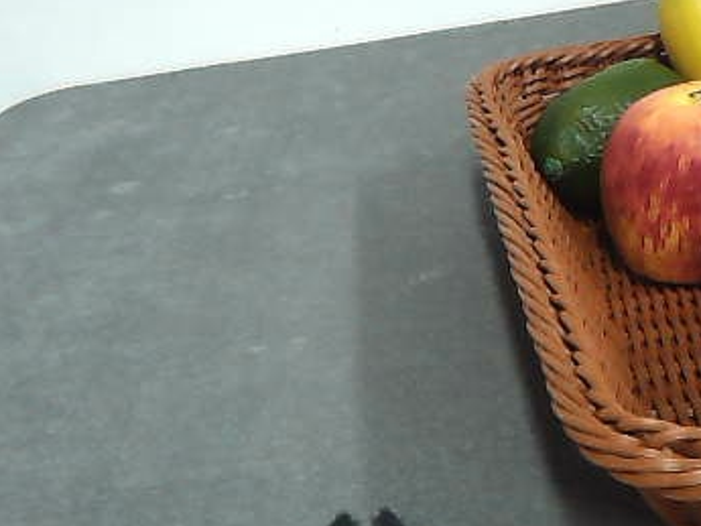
Give me the depth of point (143, 47). Give it in inches. No need to be exact. Leave out the unit.
Answer:
28
Which is the more distant of point (157, 214) and point (500, 151)?
Answer:
point (157, 214)
In this picture, how far from the camera is point (342, 447) (inches)? No need to be exact. Leave out the unit.
Answer:
12
Looking at this photo, what's the depth of point (149, 336) (inches)? No need to be exact. Leave out the unit.
Answer:
16
